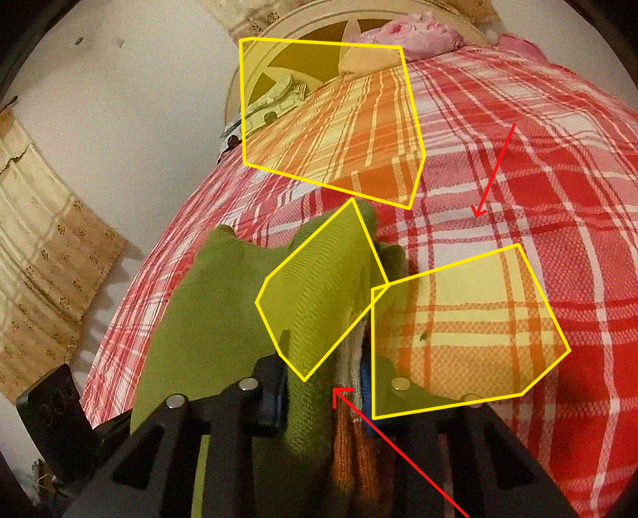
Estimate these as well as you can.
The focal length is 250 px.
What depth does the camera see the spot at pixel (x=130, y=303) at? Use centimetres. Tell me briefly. The depth is 46.7 cm.
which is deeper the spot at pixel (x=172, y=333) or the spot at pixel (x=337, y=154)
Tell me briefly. Looks like the spot at pixel (x=337, y=154).
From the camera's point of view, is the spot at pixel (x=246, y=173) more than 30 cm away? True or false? True.
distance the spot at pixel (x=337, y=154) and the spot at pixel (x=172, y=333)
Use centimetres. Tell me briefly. Somewhere around 22.5 cm.
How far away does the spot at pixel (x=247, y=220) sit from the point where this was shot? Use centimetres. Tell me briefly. 26.0 cm.
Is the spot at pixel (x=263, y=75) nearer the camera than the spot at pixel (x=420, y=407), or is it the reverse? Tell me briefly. The spot at pixel (x=420, y=407) is nearer the lens.
